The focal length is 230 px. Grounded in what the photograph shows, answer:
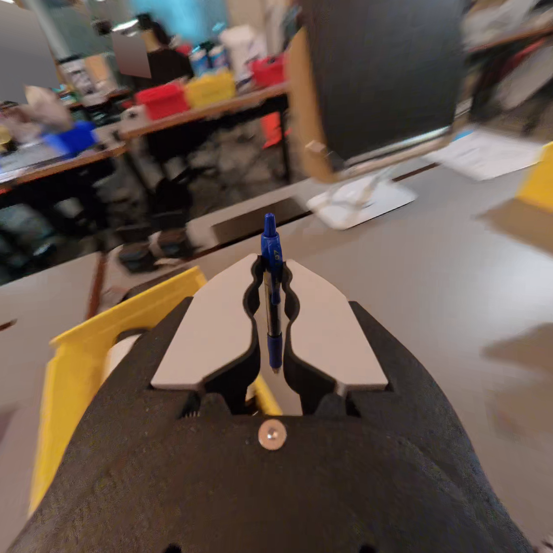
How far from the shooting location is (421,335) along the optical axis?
0.35m

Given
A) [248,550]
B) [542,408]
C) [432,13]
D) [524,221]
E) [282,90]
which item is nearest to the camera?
[248,550]

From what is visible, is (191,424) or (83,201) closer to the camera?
(191,424)

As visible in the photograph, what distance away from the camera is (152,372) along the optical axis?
0.07 metres

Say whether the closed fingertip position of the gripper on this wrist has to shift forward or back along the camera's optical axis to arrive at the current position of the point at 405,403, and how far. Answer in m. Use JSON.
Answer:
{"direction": "back", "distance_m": 0.085}

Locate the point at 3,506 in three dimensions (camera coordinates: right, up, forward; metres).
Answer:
(-0.335, -0.282, 0.285)

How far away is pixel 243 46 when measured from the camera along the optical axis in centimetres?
169.2

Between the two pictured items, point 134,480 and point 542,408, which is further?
point 542,408

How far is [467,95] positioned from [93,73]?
183.46 inches

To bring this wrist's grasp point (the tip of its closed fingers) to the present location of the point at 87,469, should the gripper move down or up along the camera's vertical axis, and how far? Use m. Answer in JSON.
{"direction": "down", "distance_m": 0.049}

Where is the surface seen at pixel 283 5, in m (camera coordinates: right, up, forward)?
(0.135, 5.419, 4.636)

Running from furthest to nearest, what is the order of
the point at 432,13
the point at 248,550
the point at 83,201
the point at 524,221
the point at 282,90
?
the point at 83,201
the point at 282,90
the point at 524,221
the point at 432,13
the point at 248,550

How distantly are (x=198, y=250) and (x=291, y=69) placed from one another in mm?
400

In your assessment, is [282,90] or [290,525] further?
[282,90]

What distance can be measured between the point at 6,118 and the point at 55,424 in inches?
86.96

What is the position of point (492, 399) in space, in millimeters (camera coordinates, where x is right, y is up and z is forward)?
(268, -153, 287)

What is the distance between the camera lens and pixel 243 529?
3.8 cm

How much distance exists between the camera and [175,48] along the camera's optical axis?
1.93 meters

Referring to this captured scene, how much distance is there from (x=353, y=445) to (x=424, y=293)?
0.43 metres

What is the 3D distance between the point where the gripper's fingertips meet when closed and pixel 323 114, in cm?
36.9

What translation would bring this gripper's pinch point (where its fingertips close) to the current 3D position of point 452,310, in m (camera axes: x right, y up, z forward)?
(0.284, -0.064, 0.228)

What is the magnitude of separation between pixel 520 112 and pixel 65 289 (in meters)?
4.07

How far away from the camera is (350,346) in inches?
2.94

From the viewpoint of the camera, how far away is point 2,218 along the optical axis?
95.27 inches

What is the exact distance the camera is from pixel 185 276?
0.37 metres

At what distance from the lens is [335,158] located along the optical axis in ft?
1.38

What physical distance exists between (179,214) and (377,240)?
45.1cm
